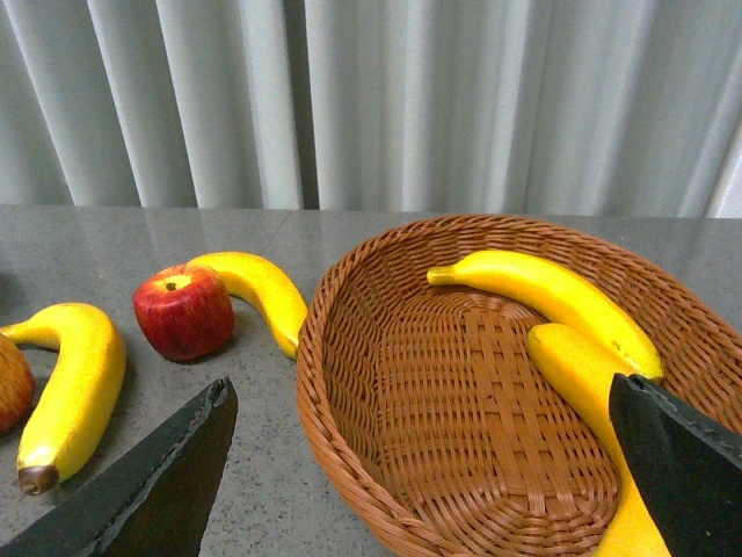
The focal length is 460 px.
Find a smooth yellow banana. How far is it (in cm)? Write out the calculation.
Position in the image: (529, 279)
Opposite edges: (462, 259), (650, 341)
Size in pixels = sqrt((650 - 462)^2 + (341 - 259)^2) = 205 px
True size: about 15.4 cm
Depth = focal length * true size / size in pixels = 460 * 15.4 / 205 = 34.6 cm
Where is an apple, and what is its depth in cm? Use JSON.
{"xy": [183, 312], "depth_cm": 32.4}
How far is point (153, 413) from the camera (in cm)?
30.4
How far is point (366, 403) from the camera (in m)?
0.285
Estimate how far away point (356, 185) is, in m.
0.641
